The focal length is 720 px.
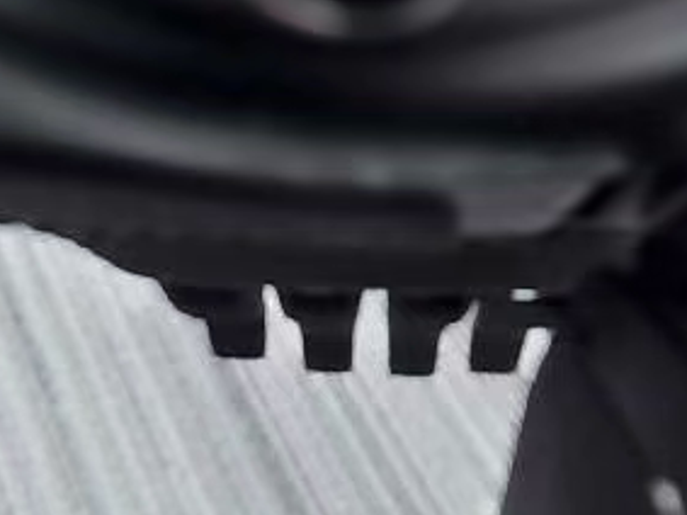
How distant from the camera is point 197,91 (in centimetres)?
4.7

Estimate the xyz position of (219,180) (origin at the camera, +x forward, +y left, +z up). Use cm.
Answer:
(5.0, 0.8, 0.5)

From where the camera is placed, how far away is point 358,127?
1.93 inches

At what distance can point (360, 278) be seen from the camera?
0.072 m

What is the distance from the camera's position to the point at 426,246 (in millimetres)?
62

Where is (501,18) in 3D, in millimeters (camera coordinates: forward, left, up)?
(47, -10, 14)

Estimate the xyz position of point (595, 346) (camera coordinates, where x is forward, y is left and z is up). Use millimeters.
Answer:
(64, -23, -8)

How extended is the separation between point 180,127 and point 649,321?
1.52 inches

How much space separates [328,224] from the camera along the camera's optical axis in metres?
0.055

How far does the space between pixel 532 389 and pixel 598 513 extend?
0.021 metres

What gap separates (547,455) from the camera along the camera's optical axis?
0.066 m

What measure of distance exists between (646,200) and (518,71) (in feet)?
0.048

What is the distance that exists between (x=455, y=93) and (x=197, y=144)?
1.7cm

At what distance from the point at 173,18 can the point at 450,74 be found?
0.054ft

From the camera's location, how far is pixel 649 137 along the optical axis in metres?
0.051

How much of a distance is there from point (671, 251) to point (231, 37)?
0.119 feet

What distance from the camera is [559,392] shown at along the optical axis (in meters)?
0.067

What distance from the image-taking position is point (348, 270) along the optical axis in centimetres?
7.0
